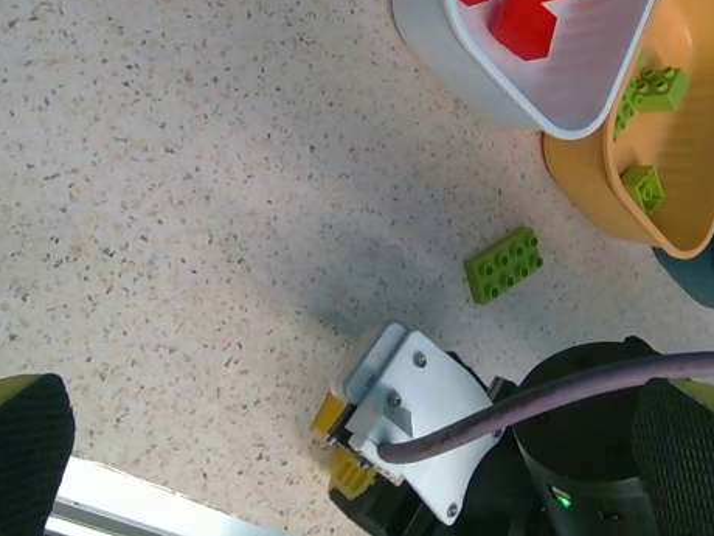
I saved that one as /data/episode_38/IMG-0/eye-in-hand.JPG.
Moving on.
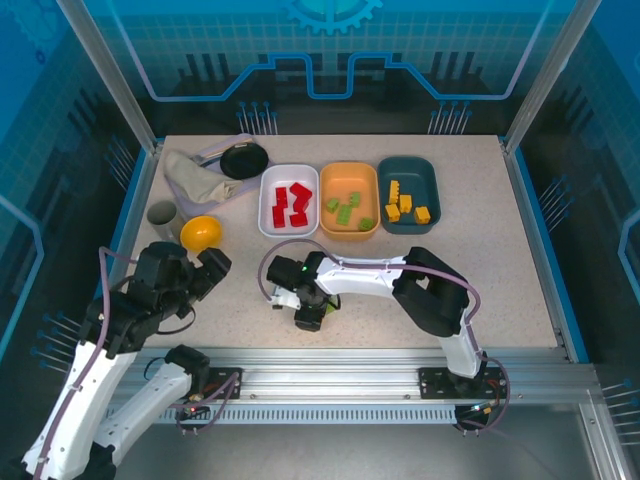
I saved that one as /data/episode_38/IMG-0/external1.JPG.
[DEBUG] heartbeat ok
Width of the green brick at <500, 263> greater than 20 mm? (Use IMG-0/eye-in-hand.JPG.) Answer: Yes.
